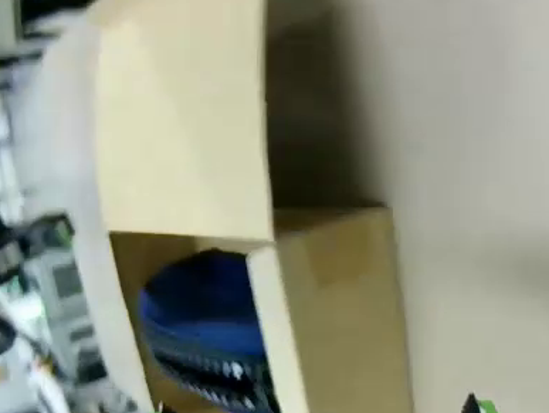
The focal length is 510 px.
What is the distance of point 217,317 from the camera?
1.060 ft

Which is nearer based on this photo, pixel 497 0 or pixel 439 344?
pixel 497 0

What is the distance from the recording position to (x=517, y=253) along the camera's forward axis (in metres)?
0.233

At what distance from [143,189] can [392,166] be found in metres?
0.171

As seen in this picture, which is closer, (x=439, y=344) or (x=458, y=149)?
(x=458, y=149)

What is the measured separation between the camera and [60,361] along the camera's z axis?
2014 mm

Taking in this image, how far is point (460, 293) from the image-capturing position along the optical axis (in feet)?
0.872

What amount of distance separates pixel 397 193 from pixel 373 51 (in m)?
0.082

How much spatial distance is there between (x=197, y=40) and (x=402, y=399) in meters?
0.251

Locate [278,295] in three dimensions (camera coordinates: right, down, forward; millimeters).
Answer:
(2, 43, 247)

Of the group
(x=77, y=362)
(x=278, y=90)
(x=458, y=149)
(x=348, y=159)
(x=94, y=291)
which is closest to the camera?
(x=458, y=149)

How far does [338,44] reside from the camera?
0.299 metres

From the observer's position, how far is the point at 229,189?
0.266 m

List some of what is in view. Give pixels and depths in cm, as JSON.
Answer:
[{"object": "pouch", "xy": [202, 329], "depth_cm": 31.3}, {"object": "box", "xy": [335, 354], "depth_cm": 26.8}]

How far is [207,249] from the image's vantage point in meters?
0.475

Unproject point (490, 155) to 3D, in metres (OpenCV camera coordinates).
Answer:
(0.104, -0.027, 0.236)

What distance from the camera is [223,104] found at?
0.876 feet

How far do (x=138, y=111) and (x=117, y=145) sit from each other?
0.046 metres
